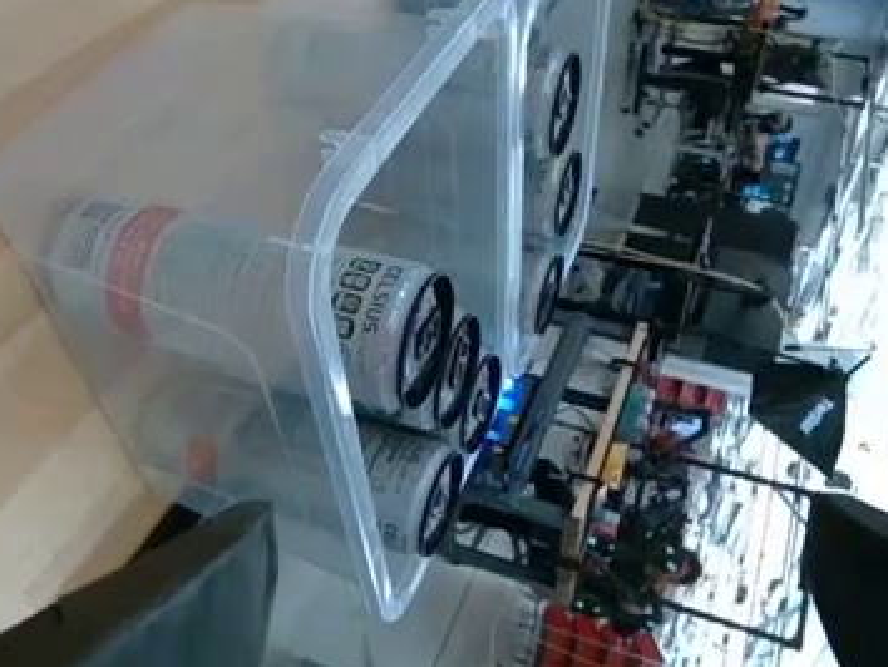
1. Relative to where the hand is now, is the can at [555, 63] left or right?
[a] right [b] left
[a]
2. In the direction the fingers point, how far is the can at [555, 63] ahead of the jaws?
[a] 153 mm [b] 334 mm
[b]
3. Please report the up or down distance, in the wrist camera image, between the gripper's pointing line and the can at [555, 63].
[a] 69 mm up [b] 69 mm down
[a]
